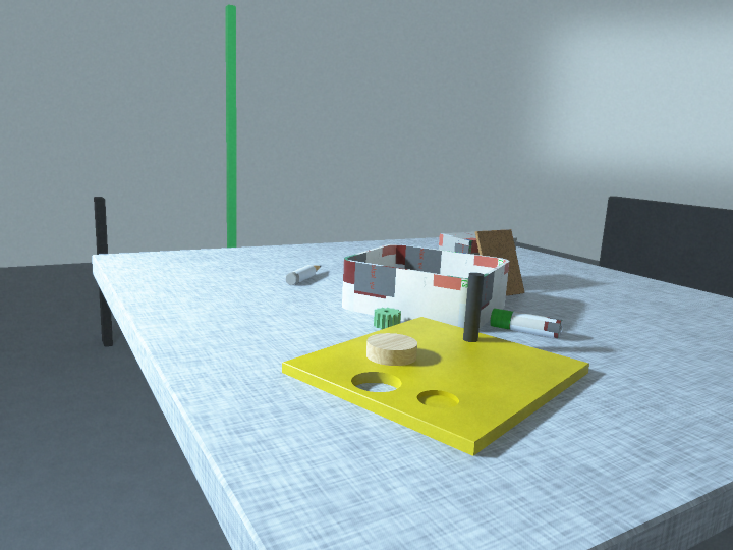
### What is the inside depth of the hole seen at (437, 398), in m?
0.004

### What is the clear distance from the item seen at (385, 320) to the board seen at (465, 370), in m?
0.006

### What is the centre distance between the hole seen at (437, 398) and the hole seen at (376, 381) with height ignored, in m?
0.047

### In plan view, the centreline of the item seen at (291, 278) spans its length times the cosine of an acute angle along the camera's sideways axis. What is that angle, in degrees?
71

